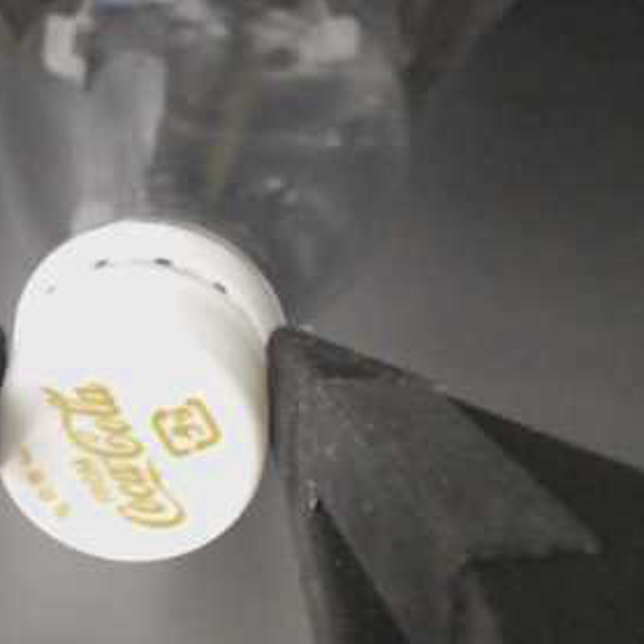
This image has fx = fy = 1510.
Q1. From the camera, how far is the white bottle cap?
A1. 15.0 cm.

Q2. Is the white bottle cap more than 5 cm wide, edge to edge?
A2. No.

